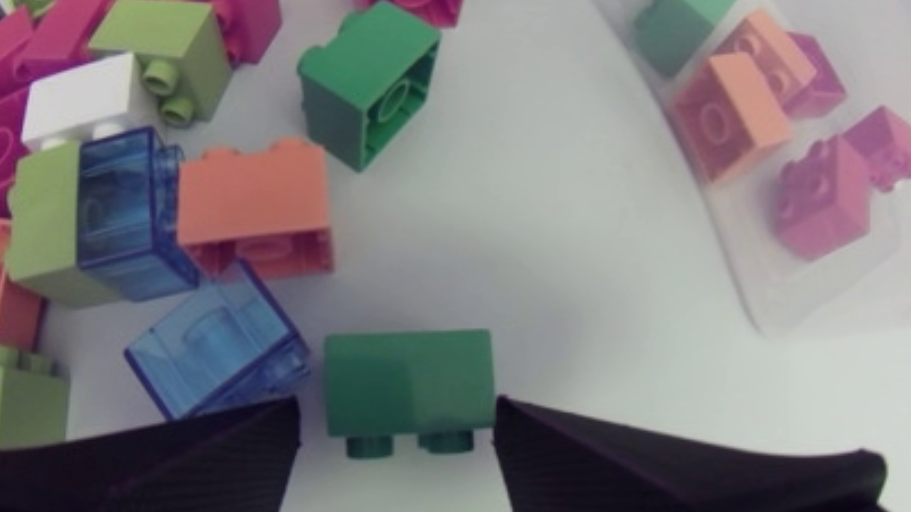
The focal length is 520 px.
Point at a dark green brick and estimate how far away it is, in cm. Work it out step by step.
Location: (406, 374)
Endpoints: (325, 397), (495, 391)
Size in pixels = sqrt((495 - 325)^2 + (397 - 391)^2) = 170 px
Actual size: about 3.7 cm
Distance = focal length * actual size / size in pixels = 520 * 3.7 / 170 = 11.3 cm
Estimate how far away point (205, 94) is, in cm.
12.9
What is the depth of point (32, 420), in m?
0.095
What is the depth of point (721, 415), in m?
0.129
